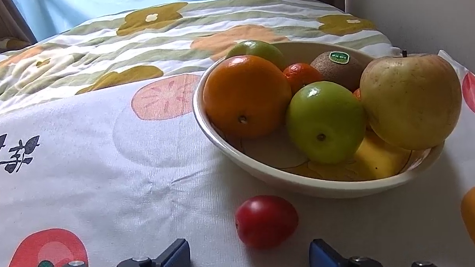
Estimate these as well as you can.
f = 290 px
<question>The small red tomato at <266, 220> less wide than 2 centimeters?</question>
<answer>No.</answer>
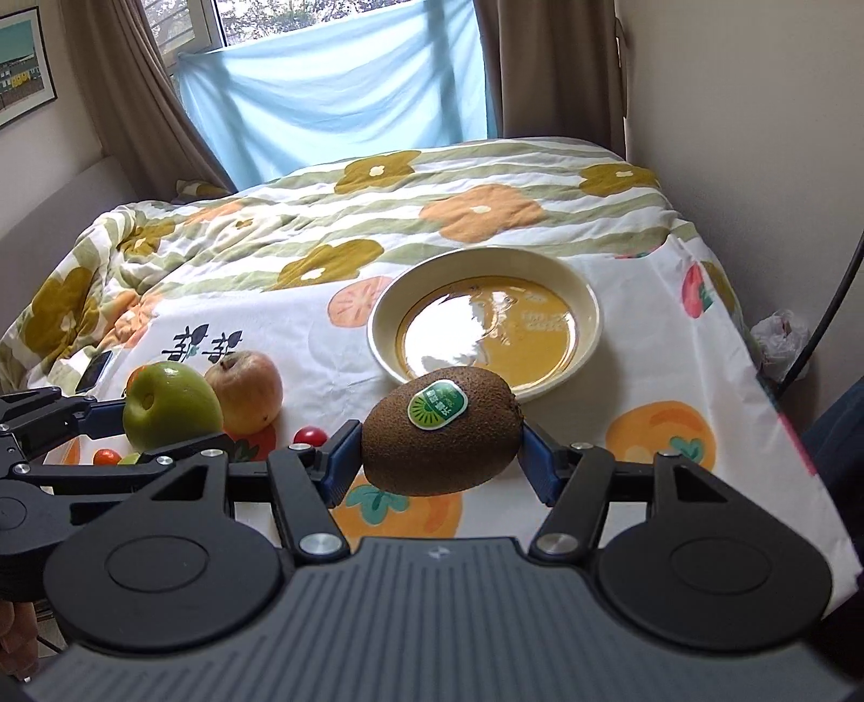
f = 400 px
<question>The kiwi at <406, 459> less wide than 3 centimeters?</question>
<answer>No.</answer>
